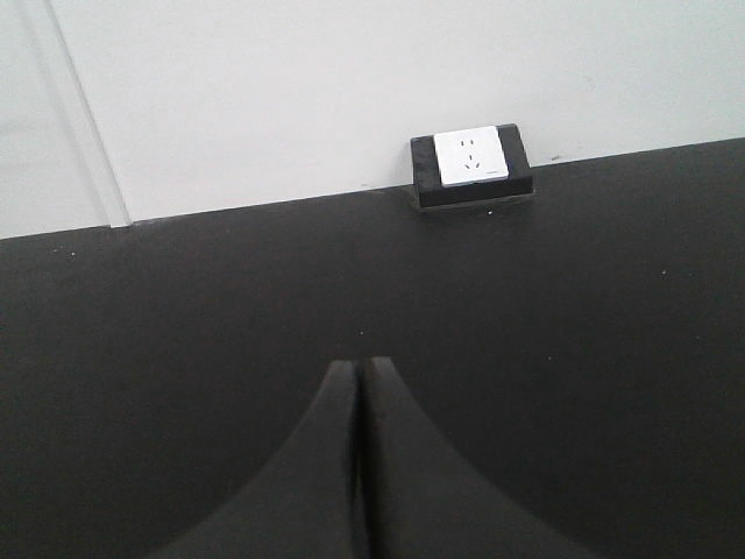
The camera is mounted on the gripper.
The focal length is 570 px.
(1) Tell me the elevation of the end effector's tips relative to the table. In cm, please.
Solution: 23.8
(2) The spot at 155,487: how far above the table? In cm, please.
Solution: 0.0
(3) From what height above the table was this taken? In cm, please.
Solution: 32.2
